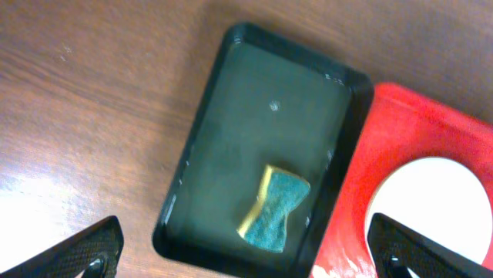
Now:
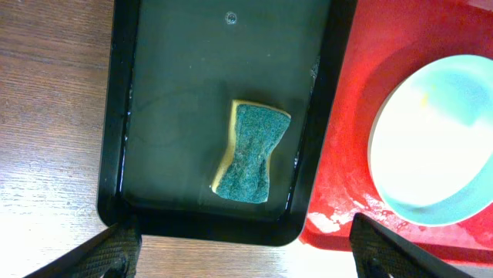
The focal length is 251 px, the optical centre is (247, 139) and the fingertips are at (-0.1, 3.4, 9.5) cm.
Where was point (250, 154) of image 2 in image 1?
[275, 210]
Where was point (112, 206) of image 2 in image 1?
[160, 235]
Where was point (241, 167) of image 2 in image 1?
[267, 218]
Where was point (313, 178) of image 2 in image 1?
[322, 235]
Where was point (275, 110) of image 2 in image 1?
[300, 179]
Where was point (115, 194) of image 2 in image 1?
[162, 224]
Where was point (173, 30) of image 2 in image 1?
[232, 107]
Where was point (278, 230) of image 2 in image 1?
[287, 275]
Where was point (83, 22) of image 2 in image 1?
[169, 91]
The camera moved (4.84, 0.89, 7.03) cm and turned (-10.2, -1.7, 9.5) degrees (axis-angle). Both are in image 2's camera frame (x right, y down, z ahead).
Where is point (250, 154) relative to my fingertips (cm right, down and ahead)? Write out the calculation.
Match in image 1: (275, 210)
Lens distortion: small
Without the rotation = (275, 210) rotated by (10.2, 1.7, -9.5) degrees = (289, 158)
Shift in x = 289 - 250 = 39 px
Pixels from centre = 289 - 247 = 42 px
Depth = (focal length · move right - pixels from centre · move ahead) / shift = (251 · 4.84 - 42 · 7.03) / 39 = (1214.84 - 295.26) / 39 = 919.58 / 39 = 23.6 cm
Right of the camera = (x - centre x) · depth / focal length = (250 - 247) · 23.6 / 251 = 0.3 cm
Down from the camera = (y - centre y) · depth / focal length = (154 - 139) · 23.6 / 251 = 1.4 cm
Offset = (right, down, depth) - fingertips = (0.3, 1.4, 23.6) - (-0.1, 3.4, 9.5) = (0.4, -2.0, 14.1) cm
Would the fingertips close on that exact spot? no
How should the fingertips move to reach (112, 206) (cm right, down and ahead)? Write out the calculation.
Match in image 1: (160, 235)
Lens distortion: small
Without the rotation = (160, 235) rotated by (10.2, 1.7, -9.5) degrees = (185, 198)
Shift in x = 185 - 112 = 73 px
Pixels from centre = 185 - 247 = -62 px
Depth = (focal length · move right - pixels from centre · move ahead) / shift = (251 · 4.84 - (-62) · 7.03) / 73 = (1214.84 - (-435.86)) / 73 = 1650.7 / 73 = 22.6 cm
Right of the camera ≈ -12.3 cm
Down from the camera ≈ 6.1 cm
Offset = (right, down, depth) - fingertips = (-12.3, 6.1, 22.6) - (-0.1, 3.4, 9.5) = (-12.2, 2.7, 13.1) cm
Would the fingertips close on that exact spot? no
